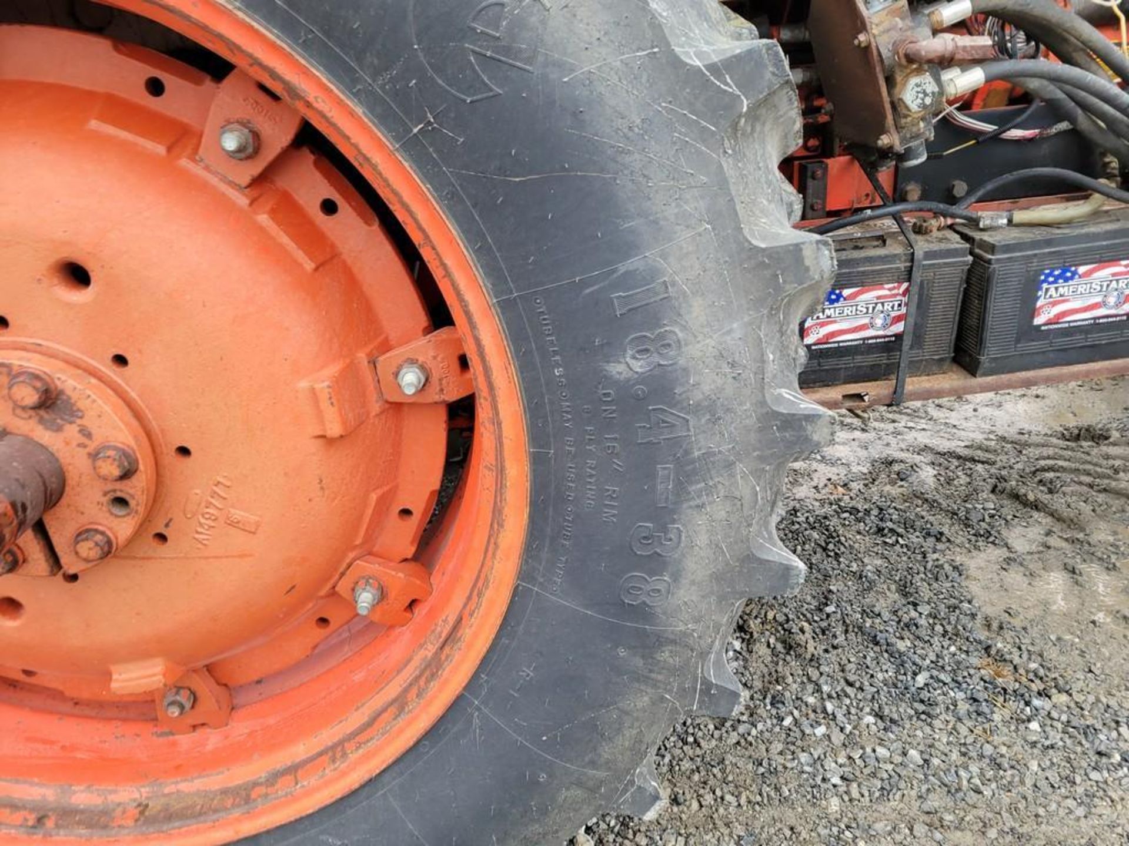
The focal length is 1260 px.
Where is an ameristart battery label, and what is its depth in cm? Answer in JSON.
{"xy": [859, 316], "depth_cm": 193.3}
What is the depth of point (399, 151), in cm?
125.6
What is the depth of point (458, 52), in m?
1.234
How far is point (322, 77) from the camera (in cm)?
123.4
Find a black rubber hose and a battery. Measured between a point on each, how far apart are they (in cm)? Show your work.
Black rubber hose: at (893, 212), depth ~ 193.3 cm
Battery: at (881, 308), depth ~ 193.5 cm
Offset across the image ~ 14.8 cm
Depth offset = 193.5 - 193.3 = 0.2 cm
Distance = sqrt(offset across the image**2 + depth offset**2) = sqrt(14.8**2 + 0.2**2) = 14.8 cm
